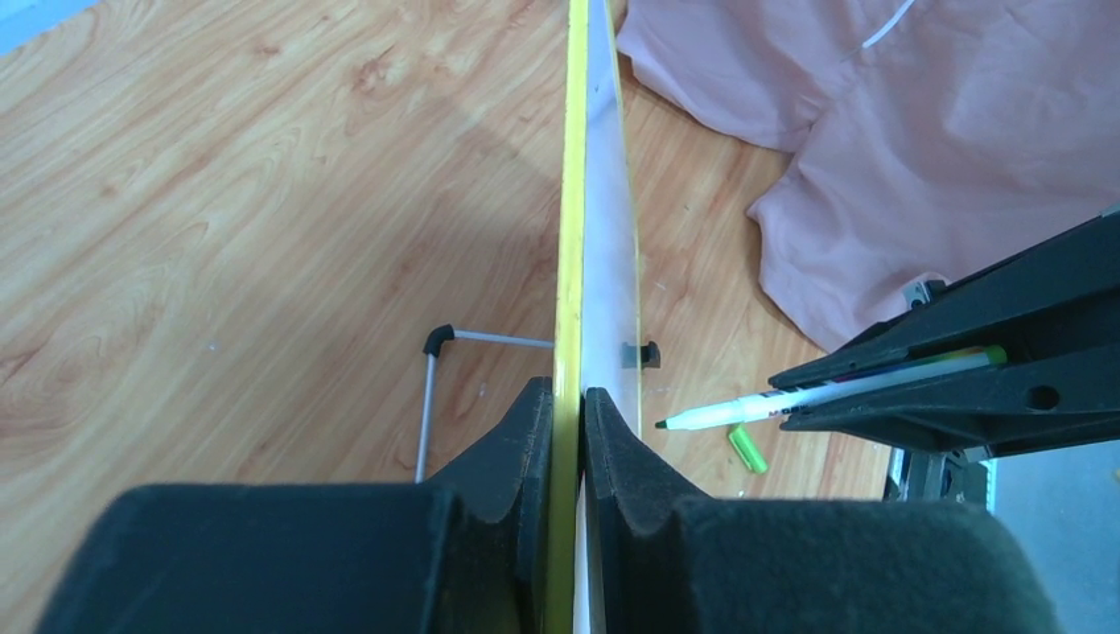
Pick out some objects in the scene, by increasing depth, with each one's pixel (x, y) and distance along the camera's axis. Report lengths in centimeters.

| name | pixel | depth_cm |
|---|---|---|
| green marker cap | [738, 437] | 44.9 |
| pink cloth | [948, 145] | 48.3 |

